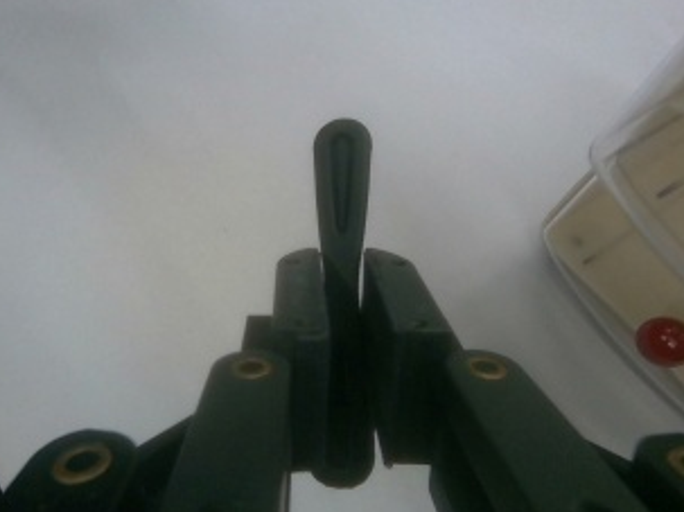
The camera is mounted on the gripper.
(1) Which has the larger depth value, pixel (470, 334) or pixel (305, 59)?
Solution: pixel (305, 59)
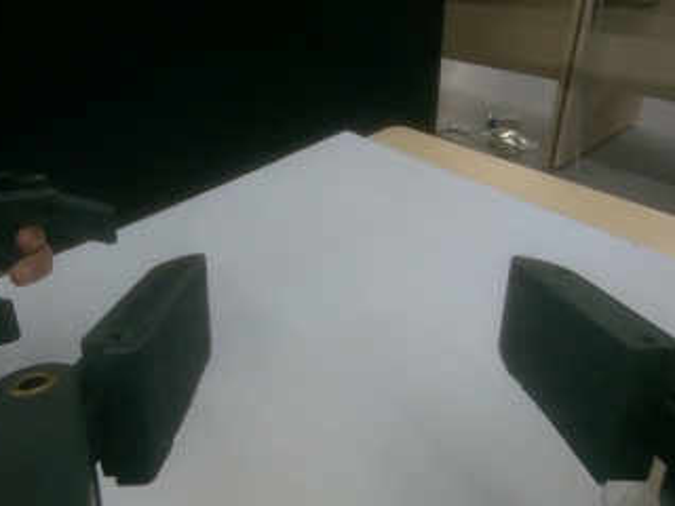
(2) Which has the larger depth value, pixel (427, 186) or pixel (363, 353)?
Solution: pixel (427, 186)
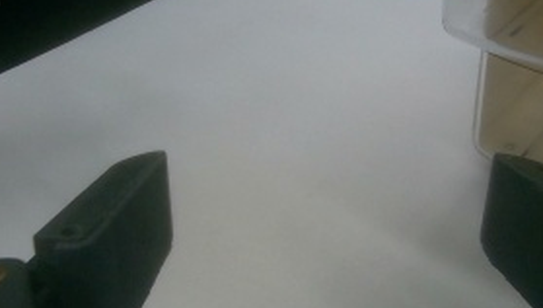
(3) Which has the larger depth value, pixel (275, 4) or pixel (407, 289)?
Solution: pixel (275, 4)
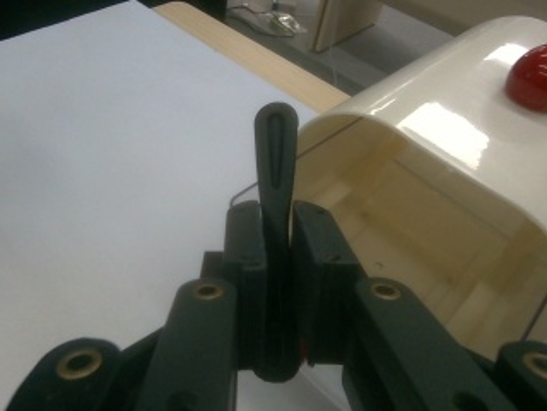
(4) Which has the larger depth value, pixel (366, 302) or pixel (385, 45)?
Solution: pixel (385, 45)
